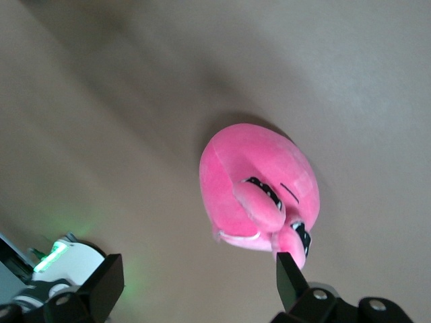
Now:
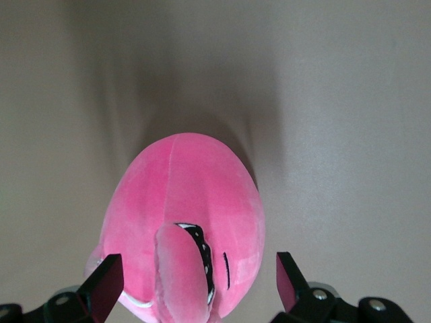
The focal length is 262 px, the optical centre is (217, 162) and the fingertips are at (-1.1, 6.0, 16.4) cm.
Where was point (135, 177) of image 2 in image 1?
[206, 177]
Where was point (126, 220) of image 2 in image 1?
[217, 201]
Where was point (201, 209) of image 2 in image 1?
[250, 168]
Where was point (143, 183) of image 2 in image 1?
[212, 177]
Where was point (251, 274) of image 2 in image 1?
[309, 186]
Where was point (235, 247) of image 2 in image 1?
[284, 176]
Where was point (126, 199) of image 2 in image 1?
[209, 191]
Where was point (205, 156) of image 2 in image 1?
[234, 138]
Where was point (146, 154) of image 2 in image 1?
[203, 160]
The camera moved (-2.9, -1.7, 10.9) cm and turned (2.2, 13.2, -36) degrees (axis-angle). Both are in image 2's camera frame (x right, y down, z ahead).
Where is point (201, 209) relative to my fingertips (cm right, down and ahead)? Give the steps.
Same point in image 1: (250, 168)
Lens distortion: small
Corrected for the turn = (250, 168) rotated by (-2.2, -13.2, 36) degrees = (180, 177)
Shift in y = 177 − 209 = -32 px
Pixels from centre = 177 − 162 = 15 px
Depth = (focal length × move down − pixels from centre × move ahead) / shift = (262 × (-1.7) − 15 × 10.9) / (-32) = (-445.4 − 163.5) / (-32) = -608.9 / (-32) = 19.0 cm
Right of the camera = (x − centre x) × depth / focal length = (201 − 217) × 19.0 / 262 = -1.2 cm
Down from the camera = (y − centre y) × depth / focal length = (209 − 162) × 19.0 / 262 = 3.4 cm
From the fingertips = (right, down, depth) − fingertips = (-1.2, 3.4, 19.0) − (-1.1, 6.0, 16.4) = (-0.1, -2.6, 2.6) cm
Between the fingers? no
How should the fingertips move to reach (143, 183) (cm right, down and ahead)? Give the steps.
Same point in image 1: (212, 177)
Lens distortion: small
Corrected for the turn = (212, 177) rotated by (-2.2, -13.2, 36) degrees = (143, 162)
Shift in y = 162 − 183 = -21 px
Pixels from centre = 162 − 162 = 0 px
Depth = (focal length × move down − pixels from centre × move ahead) / shift = (262 × (-1.7) − 0 × 10.9) / (-21) = (-445.4 − 0) / (-21) = -445.4 / (-21) = 21.2 cm
Right of the camera = (x − centre x) × depth / focal length = (143 − 217) × 21.2 / 262 = -6.0 cm
Down from the camera = (y − centre y) × depth / focal length = (183 − 162) × 21.2 / 262 = 1.7 cm
From the fingertips = (right, down, depth) − fingertips = (-6.0, 1.7, 21.2) − (-1.1, 6.0, 16.4) = (-4.9, -4.3, 4.8) cm
Between the fingers? no
